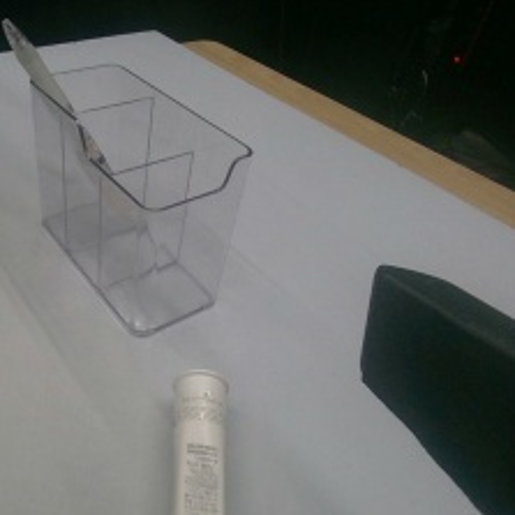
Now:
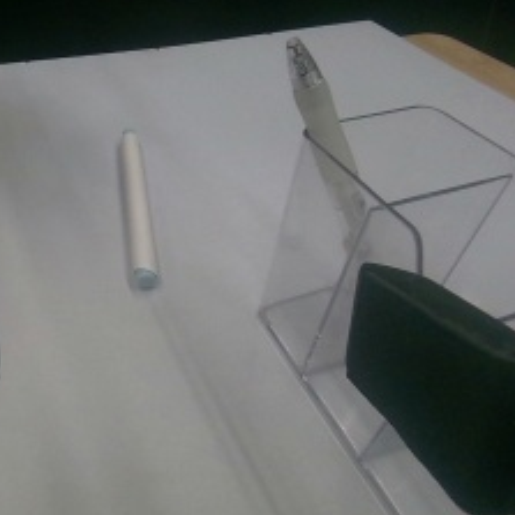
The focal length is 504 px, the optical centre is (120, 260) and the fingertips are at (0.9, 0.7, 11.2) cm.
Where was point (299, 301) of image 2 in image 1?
[71, 213]
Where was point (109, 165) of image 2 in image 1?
out of view
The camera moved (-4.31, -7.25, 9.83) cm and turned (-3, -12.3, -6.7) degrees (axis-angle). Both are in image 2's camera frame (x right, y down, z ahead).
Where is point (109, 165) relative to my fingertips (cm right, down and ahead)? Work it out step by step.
In image 1: out of view, so can't triangulate
Estimated depth: about 35.0 cm
Right of the camera = (x - centre x) * depth / focal length = (109 - 120) * 35.0 / 504 = -0.8 cm
Down from the camera = (y - centre y) * depth / focal length = (165 - 260) * 35.0 / 504 = -6.6 cm
Offset = (right, down, depth) - fingertips = (-0.8, -6.6, 35.0) - (0.9, 0.7, 11.2) = (-1.7, -7.3, 23.8) cm
Between the fingers? no
